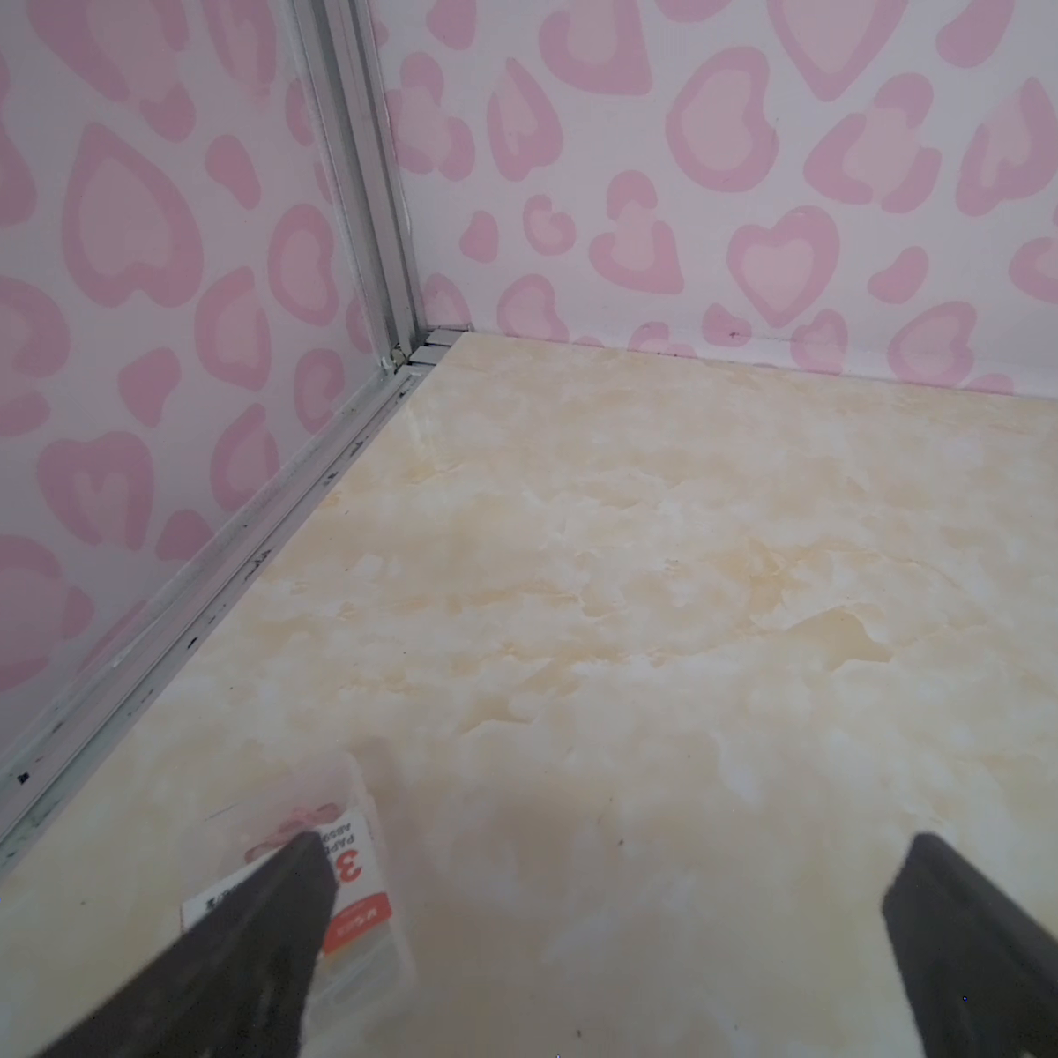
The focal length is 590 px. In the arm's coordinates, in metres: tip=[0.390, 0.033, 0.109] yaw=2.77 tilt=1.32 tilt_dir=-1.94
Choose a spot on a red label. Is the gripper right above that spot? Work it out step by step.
Red label: pixel (358, 921)
Going straight down, the gripper lands at: (599, 1032)
Offset right in the image ~ -0.065 m
Offset up in the image ~ 0.019 m
Image right, in the arm's axes = (cos(yaw), sin(yaw)) = (cos(2.77), sin(2.77)) = (-0.932, 0.363)
Image up, in the arm's axes = (-sin(yaw), cos(yaw)) = (-0.363, -0.932)
Move = offset right * image right + offset up * image up = -0.065 * (-0.932, 0.363) + 0.019 * (-0.363, -0.932) = (0.054, -0.041) m
New position = tip + move = (0.390, 0.033) + (0.054, -0.041) = (0.444, -0.008) m
Length of the move = sqrt(0.054**2 + (-0.041)**2) = 0.068 m
Lined up (within 0.02 m)? 0.068 >= 0.02, so no
